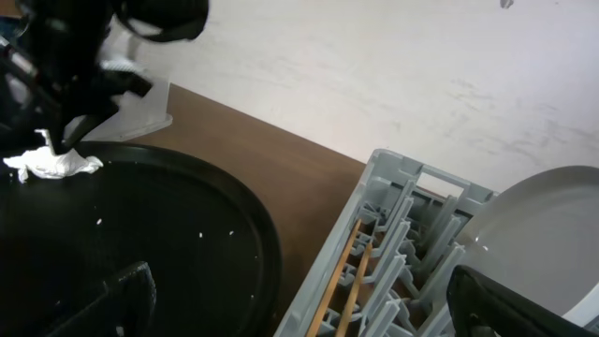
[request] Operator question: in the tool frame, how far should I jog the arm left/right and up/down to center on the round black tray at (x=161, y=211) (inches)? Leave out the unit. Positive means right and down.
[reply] [-6.3, 4.8]
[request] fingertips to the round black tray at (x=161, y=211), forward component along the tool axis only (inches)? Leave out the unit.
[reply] 9.0
